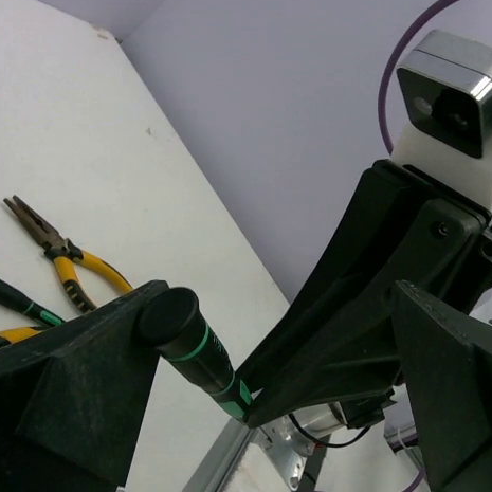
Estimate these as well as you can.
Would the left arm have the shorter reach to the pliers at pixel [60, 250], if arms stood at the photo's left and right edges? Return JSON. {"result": "yes"}
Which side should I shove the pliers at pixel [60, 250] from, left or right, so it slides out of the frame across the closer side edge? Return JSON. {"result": "right"}
